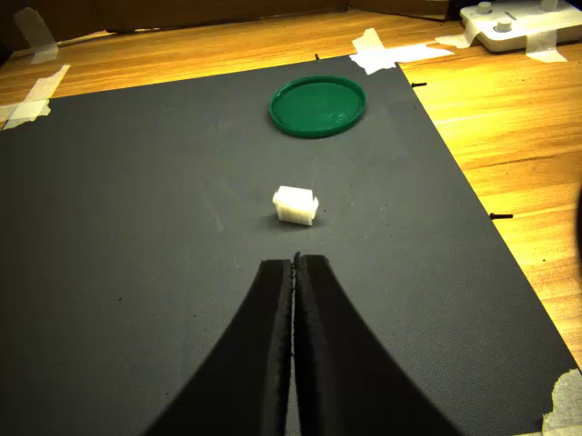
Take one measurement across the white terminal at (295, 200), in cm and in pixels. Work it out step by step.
True span ≈ 2.1 cm
Endpoints: (292, 221), (297, 188)
Apparent span = √((297 − 292)² + (221 − 188)²) = 33 px
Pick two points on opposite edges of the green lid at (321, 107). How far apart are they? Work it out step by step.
True span ≈ 7.4 cm
Endpoints: (269, 107), (364, 107)
Apparent span = 364 − 269 = 95 px
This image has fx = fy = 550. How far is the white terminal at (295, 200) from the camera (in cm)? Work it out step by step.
Distance from the camera = focal length × true span / apparent span = 550 × 2.1 / 33 = 35.0 cm
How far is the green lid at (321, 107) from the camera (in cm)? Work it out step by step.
Distance from the camera = focal length × true span / apparent span = 550 × 7.4 / 95 = 42.8 cm
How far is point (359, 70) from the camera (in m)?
0.47
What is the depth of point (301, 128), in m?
0.41
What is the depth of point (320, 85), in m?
0.45
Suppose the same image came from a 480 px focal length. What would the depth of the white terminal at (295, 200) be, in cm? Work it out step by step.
Distance from the camera = focal length × true span / apparent span = 480 × 2.1 / 33 = 30.5 cm
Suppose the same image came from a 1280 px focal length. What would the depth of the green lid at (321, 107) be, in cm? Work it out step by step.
Distance from the camera = focal length × true span / apparent span = 1280 × 7.4 / 95 = 99.7 cm
